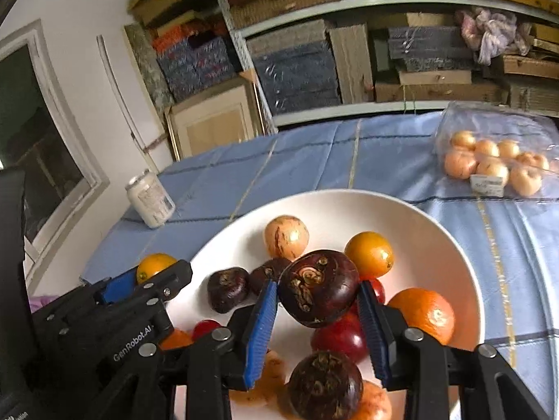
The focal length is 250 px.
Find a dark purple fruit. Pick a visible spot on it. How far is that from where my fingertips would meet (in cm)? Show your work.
Where the fingertips would meet: pixel (318, 294), depth ≈ 12.9 cm
Dark purple fruit: pixel (316, 288), depth ≈ 11.2 cm
Forward = object depth - fingertip depth = 11.2 - 12.9 = -1.7 cm
Right of the fingertips ≈ -0.1 cm
Down from the fingertips ≈ -0.8 cm
Straight-line distance = √(forward² + right² + down²) = √((-1.7)² + (-0.1)² + (-0.8)²) = 1.9 cm
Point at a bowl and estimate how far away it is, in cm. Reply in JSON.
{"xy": [344, 216], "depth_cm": 24.9}
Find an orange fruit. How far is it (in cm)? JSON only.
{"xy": [425, 310], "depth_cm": 12.7}
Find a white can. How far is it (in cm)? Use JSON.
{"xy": [153, 204], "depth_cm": 35.1}
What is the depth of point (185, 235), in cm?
33.4
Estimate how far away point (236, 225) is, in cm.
25.9
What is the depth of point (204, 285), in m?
0.229
